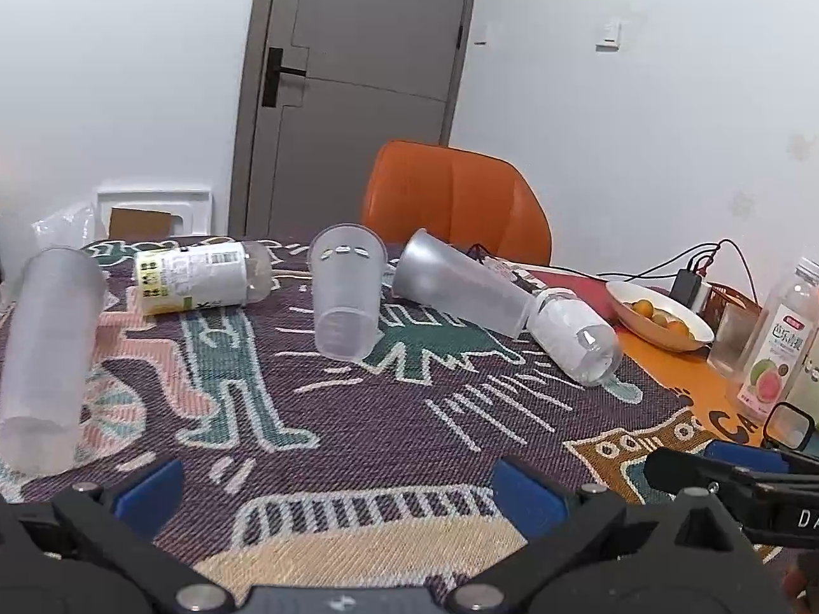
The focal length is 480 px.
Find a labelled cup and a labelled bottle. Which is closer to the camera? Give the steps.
Labelled cup: pixel (347, 255), depth ≈ 46.2 cm
Labelled bottle: pixel (184, 278), depth ≈ 41.8 cm
Comparison: 41.8 < 46.2
Closer to the camera: labelled bottle
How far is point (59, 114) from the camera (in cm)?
141.0
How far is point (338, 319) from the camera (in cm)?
39.8
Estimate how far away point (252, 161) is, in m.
1.74
